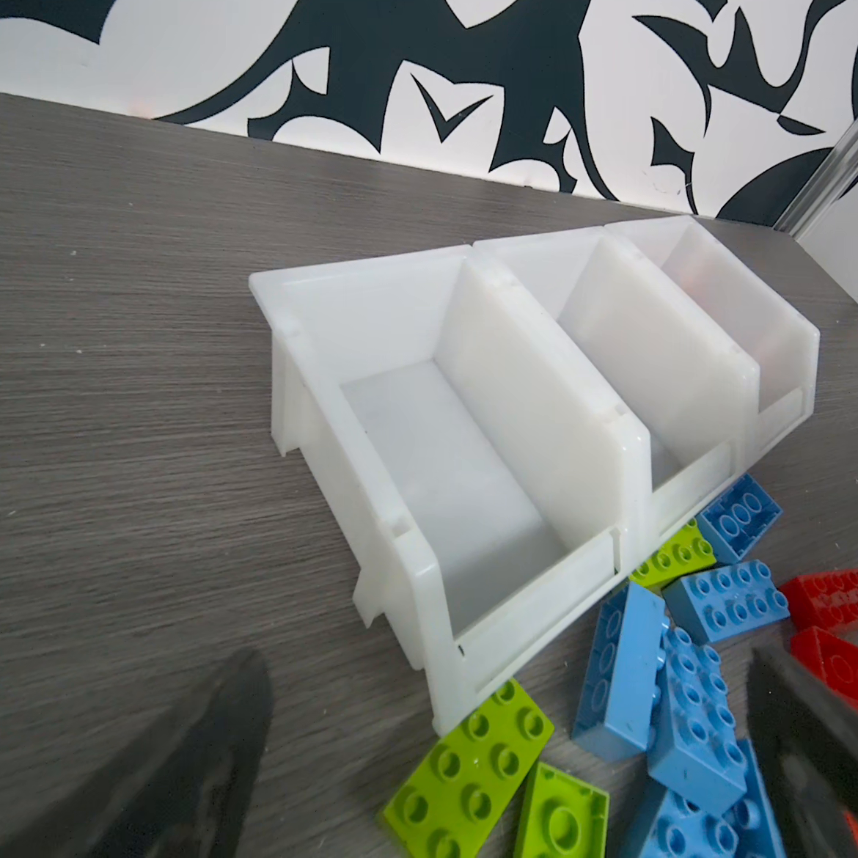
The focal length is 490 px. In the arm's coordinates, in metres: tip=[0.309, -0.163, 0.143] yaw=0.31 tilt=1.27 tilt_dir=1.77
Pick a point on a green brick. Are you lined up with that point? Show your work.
Green brick: pixel (443, 813)
Where the gripper would land if lowered vertically: (389, 791)
Error right in the picture ≈ 0.019 m
Error up in the picture ≈ -0.005 m
Picture right, in the arm's axes = (cos(yaw), sin(yaw)) = (cos(0.31), sin(0.31)) = (0.952, 0.305)
Picture up, in the arm's axes = (-sin(yaw), cos(yaw)) = (-0.305, 0.952)
Move = error right × picture right + error up × picture up = 0.019 × (0.952, 0.305) + (-0.005) × (-0.305, 0.952) = (0.020, 0.001) m
Goal = tip + move = (0.309, -0.163) + (0.020, 0.001) = (0.329, -0.162) m
Distance to move = √(0.020² + 0.001²) = 0.02002 m
Lined up (within 0.02 m)? 0.02002 ≥ 0.02, so no
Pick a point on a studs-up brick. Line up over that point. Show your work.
Studs-up brick: pixel (619, 697)
Where the gripper would land if lowered vertically: (389, 791)
Error right in the picture ≈ 0.089 m
Error up in the picture ≈ 0.030 m
Picture right, in the arm's axes = (cos(yaw), sin(yaw)) = (cos(0.31), sin(0.31)) = (0.952, 0.305)
Picture up, in the arm's axes = (-sin(yaw), cos(yaw)) = (-0.305, 0.952)
Move = error right × picture right + error up × picture up = 0.089 × (0.952, 0.305) + 0.030 × (-0.305, 0.952) = (0.076, 0.056) m
Goal = tip + move = (0.309, -0.163) + (0.076, 0.056) = (0.385, -0.107) m
Distance to move = √(0.076² + 0.056²) = 0.094 m
Lined up before the move (within 0.02 m)? 0.094 ≥ 0.02, so no
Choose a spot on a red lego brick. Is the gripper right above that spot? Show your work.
Red lego brick: pixel (839, 603)
Where the gripper would land if lowered vertically: (389, 791)
Error right in the picture ≈ 0.259 m
Error up in the picture ≈ 0.097 m
Picture right, in the arm's axes = (cos(yaw), sin(yaw)) = (cos(0.31), sin(0.31)) = (0.952, 0.305)
Picture up, in the arm's axes = (-sin(yaw), cos(yaw)) = (-0.305, 0.952)
Move = error right × picture right + error up × picture up = 0.259 × (0.952, 0.305) + 0.097 × (-0.305, 0.952) = (0.217, 0.171) m
Goal = tip + move = (0.309, -0.163) + (0.217, 0.171) = (0.526, 0.008) m
Distance to move = √(0.217² + 0.171²) = 0.276 m
Lined up (within 0.02 m)? 0.276 ≥ 0.02, so no
